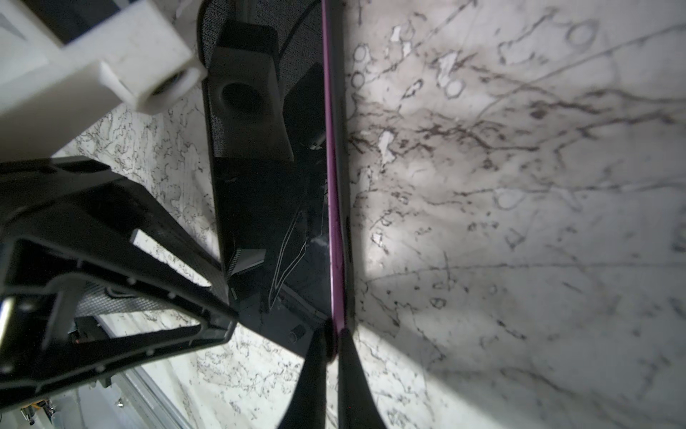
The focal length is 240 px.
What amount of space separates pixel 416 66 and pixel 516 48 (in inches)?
1.05

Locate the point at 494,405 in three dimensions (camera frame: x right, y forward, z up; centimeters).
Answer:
(5.7, 8.4, -6.6)

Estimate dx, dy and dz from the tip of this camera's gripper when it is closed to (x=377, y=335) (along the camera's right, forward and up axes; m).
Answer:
(0.020, 0.008, -0.001)

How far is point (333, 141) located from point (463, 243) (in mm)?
58

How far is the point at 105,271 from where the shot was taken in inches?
3.33

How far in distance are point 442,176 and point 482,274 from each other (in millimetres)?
33

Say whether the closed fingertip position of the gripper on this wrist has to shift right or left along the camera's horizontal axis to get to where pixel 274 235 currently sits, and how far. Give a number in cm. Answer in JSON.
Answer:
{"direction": "left", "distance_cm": 2.8}

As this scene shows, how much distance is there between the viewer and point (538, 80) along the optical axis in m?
0.064

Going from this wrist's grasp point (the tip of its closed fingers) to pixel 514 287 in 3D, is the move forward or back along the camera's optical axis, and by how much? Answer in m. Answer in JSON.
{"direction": "back", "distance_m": 0.019}

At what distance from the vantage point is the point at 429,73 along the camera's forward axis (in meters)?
0.077

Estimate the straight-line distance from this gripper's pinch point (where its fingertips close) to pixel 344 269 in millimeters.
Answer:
27

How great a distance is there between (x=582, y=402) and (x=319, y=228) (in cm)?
9.9

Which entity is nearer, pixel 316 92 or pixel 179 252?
pixel 316 92

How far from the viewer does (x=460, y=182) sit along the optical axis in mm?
78

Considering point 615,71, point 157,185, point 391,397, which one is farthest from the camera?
point 157,185

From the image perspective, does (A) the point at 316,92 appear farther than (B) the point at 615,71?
Yes

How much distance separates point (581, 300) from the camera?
0.223 feet

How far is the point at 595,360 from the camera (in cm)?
6.9

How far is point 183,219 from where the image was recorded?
0.527ft

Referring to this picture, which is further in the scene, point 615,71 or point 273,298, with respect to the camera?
point 273,298

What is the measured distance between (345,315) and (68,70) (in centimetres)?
12.4

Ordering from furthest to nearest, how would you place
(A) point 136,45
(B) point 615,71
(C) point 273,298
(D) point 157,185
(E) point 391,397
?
(D) point 157,185 > (C) point 273,298 > (E) point 391,397 > (A) point 136,45 > (B) point 615,71

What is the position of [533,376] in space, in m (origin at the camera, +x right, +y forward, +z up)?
(0.064, 0.077, -0.051)

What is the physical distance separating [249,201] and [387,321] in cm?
8.2

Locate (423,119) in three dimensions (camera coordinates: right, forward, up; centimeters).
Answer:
(3.0, 8.0, 2.7)

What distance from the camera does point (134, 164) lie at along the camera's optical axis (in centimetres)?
18.1

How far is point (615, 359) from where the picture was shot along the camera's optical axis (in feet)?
0.218
